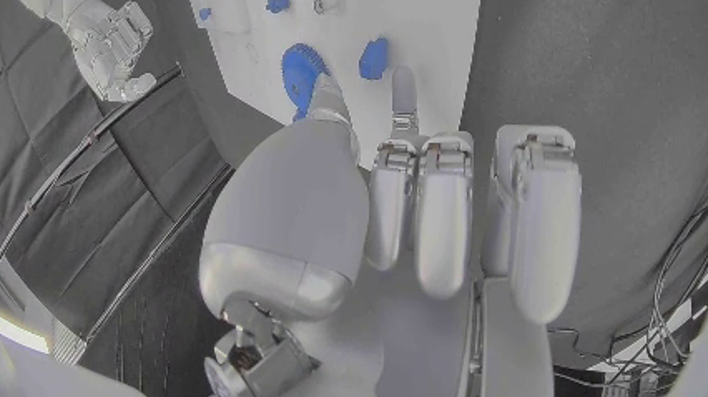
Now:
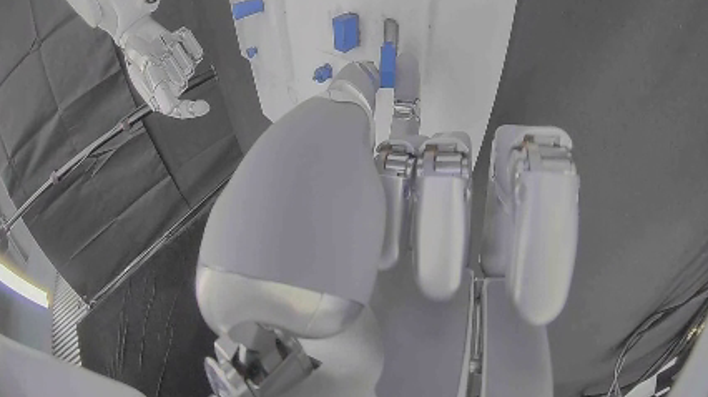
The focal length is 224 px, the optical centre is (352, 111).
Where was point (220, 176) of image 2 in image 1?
[200, 184]
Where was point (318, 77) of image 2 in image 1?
[272, 6]
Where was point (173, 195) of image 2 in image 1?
[154, 211]
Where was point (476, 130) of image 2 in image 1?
[469, 3]
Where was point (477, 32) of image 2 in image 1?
out of view
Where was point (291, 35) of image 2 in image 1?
out of view
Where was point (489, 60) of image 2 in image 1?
out of view
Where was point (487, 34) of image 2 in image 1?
out of view
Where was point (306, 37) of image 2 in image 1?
out of view
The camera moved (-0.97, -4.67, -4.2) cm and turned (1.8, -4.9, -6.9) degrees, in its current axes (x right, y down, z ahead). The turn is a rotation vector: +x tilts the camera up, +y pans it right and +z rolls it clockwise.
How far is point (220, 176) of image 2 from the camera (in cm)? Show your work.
Match in image 1: (200, 184)
Lens distortion: too large to triangulate
Depth ≈ 118.8 cm
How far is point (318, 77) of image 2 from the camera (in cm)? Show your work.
Match in image 1: (272, 6)
Lens distortion: too large to triangulate
Depth ≈ 22.6 cm
